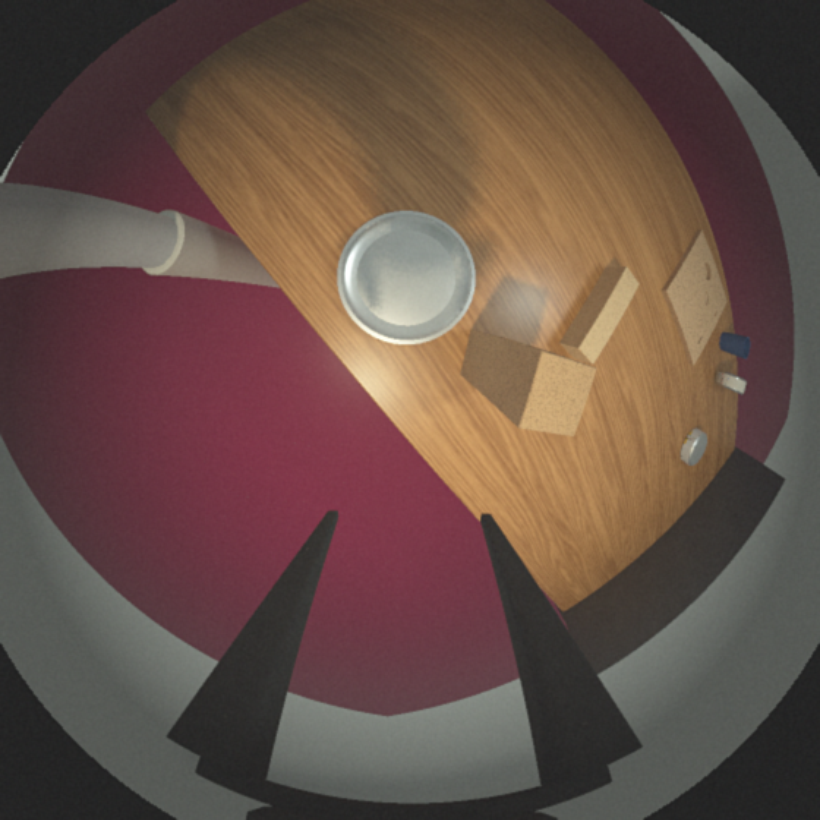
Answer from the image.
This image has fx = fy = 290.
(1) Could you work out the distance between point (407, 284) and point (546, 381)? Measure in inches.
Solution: 7.9 inches
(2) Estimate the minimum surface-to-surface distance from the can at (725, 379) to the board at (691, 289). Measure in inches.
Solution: 4.0 inches
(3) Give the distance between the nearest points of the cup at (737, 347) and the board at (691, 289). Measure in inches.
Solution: 2.2 inches
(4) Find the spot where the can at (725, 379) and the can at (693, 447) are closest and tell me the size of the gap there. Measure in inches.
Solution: 4.6 inches
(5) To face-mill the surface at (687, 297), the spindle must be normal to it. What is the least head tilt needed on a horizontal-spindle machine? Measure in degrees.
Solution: 90°
